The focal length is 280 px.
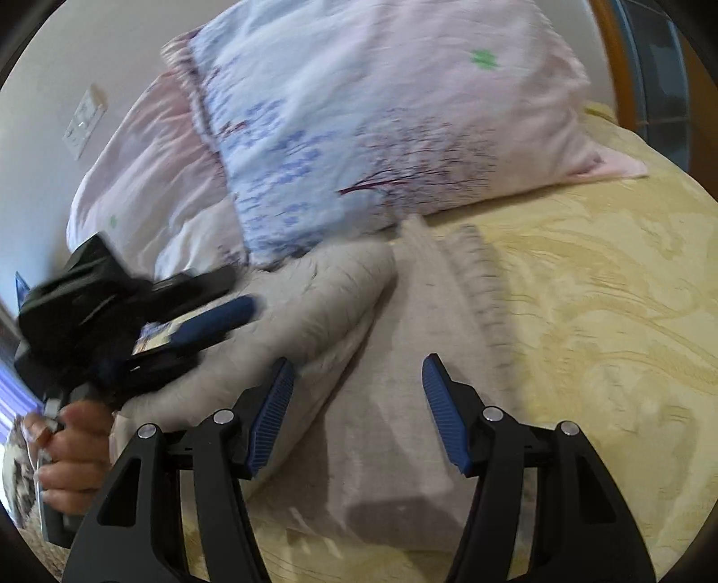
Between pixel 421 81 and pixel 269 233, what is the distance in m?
0.210

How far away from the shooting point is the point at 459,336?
0.138 m

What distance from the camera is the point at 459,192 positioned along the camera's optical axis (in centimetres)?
21.8

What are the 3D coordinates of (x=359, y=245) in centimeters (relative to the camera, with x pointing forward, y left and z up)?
(18.5, -0.1, 3.1)

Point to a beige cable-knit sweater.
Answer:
[395, 395]

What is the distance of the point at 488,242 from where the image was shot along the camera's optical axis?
0.203 m

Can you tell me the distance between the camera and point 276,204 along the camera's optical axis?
0.262 meters

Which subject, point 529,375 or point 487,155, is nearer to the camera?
point 529,375

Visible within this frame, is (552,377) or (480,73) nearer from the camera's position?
(552,377)

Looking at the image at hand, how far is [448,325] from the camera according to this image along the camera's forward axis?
0.145m

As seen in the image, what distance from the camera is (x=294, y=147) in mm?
225

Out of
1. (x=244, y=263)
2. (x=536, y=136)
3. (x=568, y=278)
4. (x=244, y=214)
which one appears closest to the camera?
(x=568, y=278)

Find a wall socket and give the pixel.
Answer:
(83, 121)

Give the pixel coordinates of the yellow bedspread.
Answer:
(606, 314)

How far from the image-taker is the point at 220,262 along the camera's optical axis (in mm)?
334

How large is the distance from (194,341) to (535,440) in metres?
0.154

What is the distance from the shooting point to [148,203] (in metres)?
0.294

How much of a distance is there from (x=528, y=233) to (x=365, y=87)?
0.178 meters

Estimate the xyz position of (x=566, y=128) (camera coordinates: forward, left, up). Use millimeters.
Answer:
(171, -197, 155)

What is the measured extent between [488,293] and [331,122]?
18.4 cm
